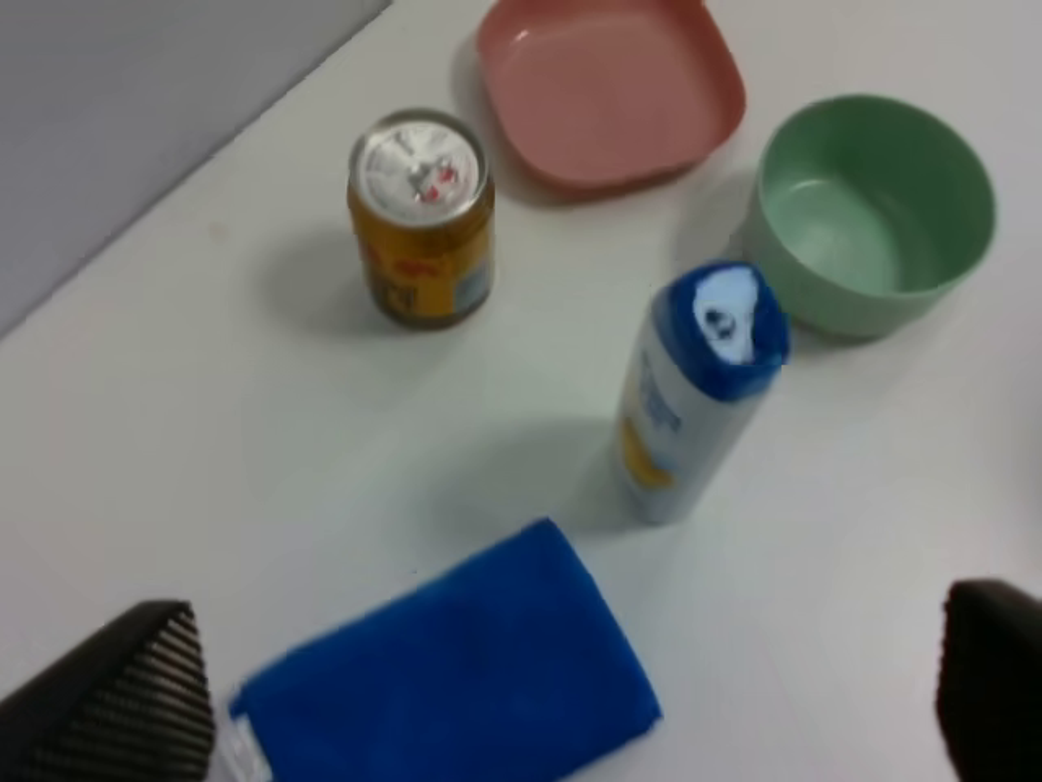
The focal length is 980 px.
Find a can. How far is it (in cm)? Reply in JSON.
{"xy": [420, 220], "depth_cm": 40.6}
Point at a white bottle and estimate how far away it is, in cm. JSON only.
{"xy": [699, 399], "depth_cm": 33.0}
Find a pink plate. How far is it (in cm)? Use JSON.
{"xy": [611, 85], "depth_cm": 57.6}
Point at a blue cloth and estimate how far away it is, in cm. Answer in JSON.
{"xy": [458, 668], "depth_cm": 38.5}
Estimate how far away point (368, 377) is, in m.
0.482
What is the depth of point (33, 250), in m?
0.472
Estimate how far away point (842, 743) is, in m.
0.421
